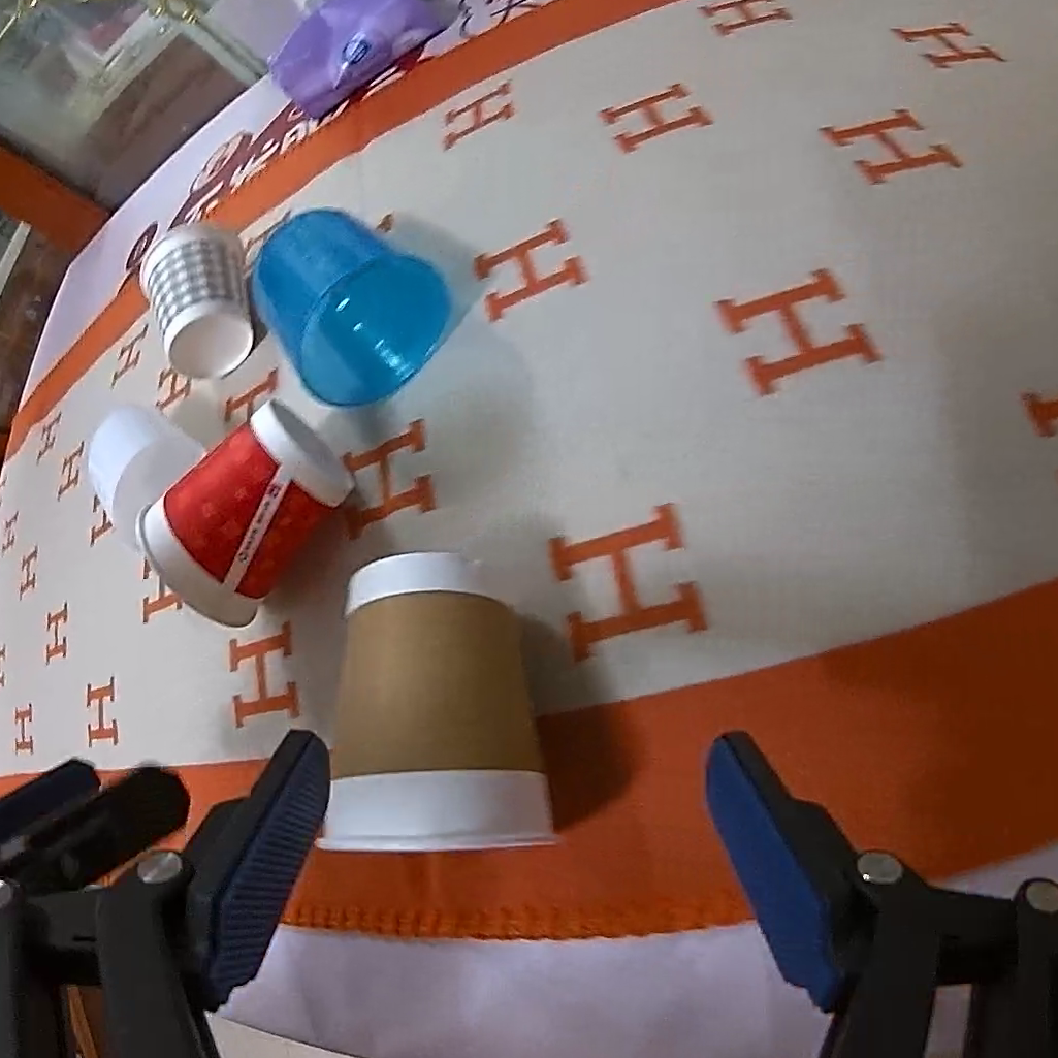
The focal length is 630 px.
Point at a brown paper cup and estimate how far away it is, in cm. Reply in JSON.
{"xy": [438, 762], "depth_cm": 15.2}
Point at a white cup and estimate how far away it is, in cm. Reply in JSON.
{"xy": [191, 273], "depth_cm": 30.2}
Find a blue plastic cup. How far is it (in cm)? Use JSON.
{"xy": [357, 315], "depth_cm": 23.0}
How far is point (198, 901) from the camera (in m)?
0.07
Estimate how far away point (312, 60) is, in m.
0.35
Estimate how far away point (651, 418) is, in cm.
21.1
